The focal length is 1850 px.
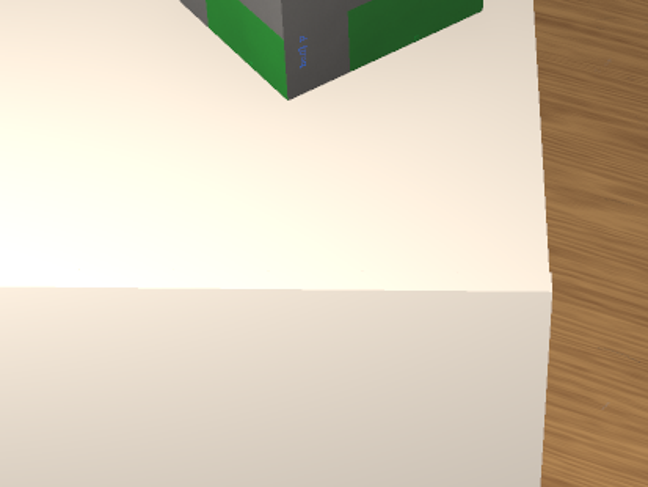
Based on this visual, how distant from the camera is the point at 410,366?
56.1 cm

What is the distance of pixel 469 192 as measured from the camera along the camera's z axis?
0.57 meters

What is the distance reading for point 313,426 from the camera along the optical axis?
58.3cm

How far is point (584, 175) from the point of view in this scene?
0.88 m

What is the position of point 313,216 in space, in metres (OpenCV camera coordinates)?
(-0.003, -0.008, 0.564)

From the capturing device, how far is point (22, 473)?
1.992 ft

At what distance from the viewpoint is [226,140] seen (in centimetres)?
59.1

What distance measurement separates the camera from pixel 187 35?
2.074ft

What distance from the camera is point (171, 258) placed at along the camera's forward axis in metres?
0.55

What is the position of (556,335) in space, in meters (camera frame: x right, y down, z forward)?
(0.100, 0.040, 0.810)

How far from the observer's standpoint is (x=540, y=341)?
0.55 meters
